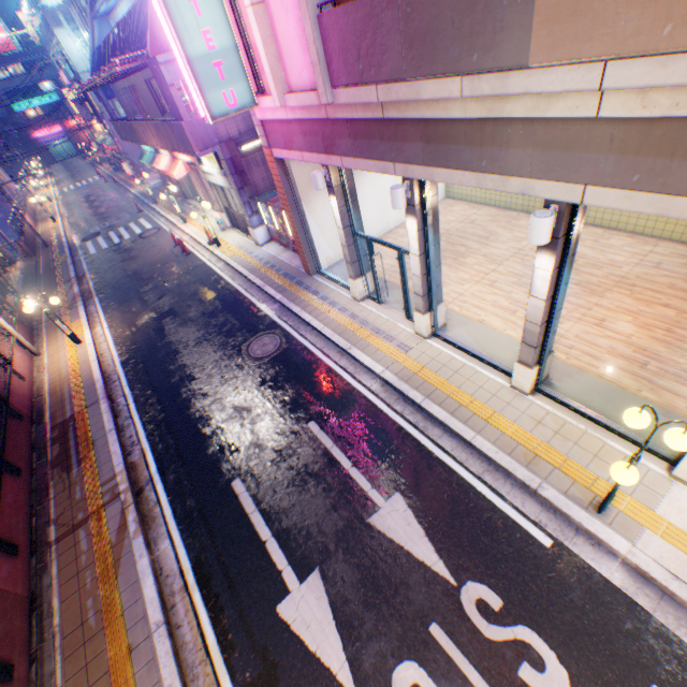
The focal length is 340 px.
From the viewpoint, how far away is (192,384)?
10.5m

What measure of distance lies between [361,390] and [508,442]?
3.58 meters

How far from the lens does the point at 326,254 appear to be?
13.2m

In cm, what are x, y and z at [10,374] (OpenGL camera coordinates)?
(-1035, -95, -1066)

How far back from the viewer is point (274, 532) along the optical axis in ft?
22.2

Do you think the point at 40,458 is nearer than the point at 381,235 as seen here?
Yes

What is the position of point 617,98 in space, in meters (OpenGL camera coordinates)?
(2.88, 2.58, -3.61)

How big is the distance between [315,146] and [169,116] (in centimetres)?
1468

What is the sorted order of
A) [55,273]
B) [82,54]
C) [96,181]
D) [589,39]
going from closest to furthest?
1. [589,39]
2. [55,273]
3. [82,54]
4. [96,181]

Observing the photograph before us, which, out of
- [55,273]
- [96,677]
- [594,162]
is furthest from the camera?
[55,273]

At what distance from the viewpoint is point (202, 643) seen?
5.70 m

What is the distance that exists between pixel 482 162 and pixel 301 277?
892 cm

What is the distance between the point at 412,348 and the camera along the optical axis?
365 inches

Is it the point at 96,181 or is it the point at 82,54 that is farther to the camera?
the point at 96,181

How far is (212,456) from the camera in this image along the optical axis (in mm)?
8414

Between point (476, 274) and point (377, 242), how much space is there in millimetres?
3876

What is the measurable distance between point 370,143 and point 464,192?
9343mm

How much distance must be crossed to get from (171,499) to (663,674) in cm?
873

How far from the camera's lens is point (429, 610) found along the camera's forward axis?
5371 mm

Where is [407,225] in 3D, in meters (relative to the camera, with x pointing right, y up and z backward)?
(1.39, 2.57, -7.50)

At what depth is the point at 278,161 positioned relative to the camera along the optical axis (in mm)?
10578

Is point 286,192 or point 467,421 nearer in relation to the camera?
point 467,421

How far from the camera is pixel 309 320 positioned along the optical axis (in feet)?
36.8
